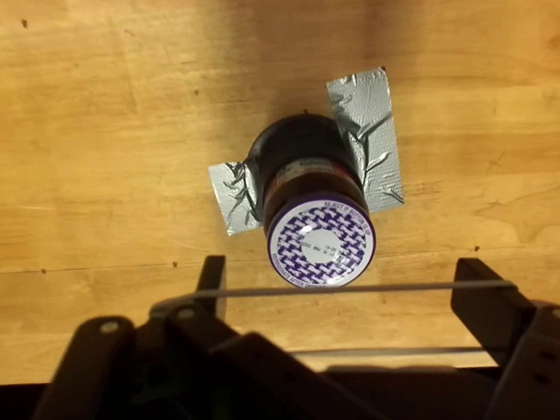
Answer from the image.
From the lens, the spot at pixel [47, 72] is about 0.341 m away.
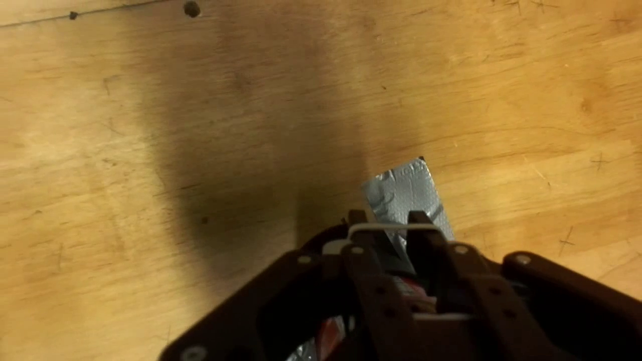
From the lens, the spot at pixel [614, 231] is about 0.279 m away.
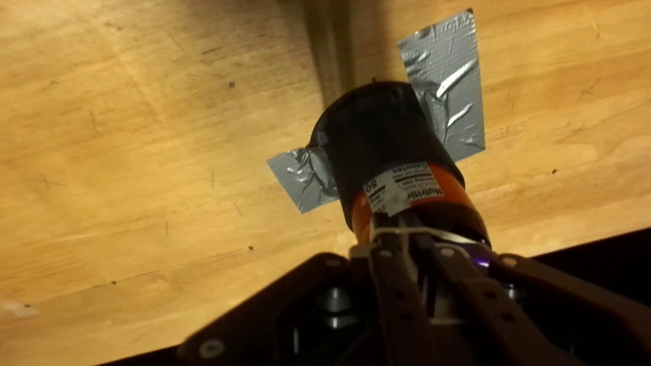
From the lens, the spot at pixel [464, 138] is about 0.300 m away.
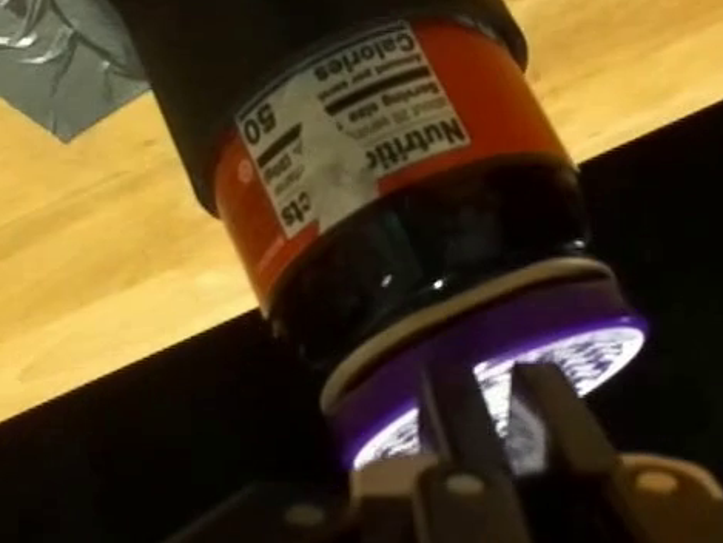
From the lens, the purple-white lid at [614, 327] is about 0.204 m away.
